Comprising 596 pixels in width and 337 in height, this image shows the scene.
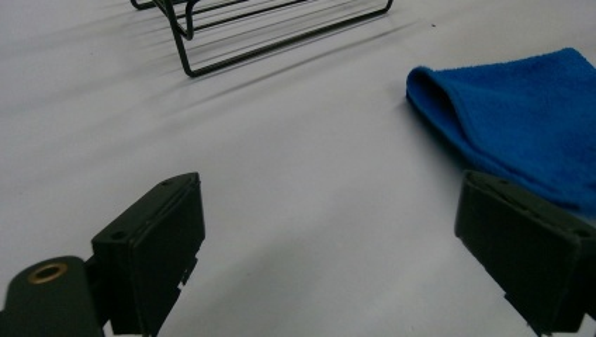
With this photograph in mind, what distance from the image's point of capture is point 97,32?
9.09 inches

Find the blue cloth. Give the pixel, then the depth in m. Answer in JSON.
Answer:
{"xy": [520, 120], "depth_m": 0.197}

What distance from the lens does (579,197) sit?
0.160 meters

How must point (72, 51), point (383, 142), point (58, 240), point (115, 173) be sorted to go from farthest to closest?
point (72, 51) → point (383, 142) → point (115, 173) → point (58, 240)

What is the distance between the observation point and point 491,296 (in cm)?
13.2

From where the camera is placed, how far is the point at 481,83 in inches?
8.54

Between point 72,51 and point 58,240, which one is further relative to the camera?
point 72,51

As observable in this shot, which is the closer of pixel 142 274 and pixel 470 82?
pixel 142 274

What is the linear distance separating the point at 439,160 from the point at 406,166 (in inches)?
0.84

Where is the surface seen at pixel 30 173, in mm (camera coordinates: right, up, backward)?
(-135, -3, -153)

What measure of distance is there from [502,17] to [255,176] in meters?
0.300

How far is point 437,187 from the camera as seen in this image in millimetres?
166

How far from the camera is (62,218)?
14.0cm

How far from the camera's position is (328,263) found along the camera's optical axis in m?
0.136

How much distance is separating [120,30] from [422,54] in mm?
239

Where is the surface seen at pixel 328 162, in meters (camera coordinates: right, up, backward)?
(0.017, 0.003, -0.171)

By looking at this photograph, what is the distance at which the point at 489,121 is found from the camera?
18.9 cm

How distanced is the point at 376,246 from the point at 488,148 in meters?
0.094
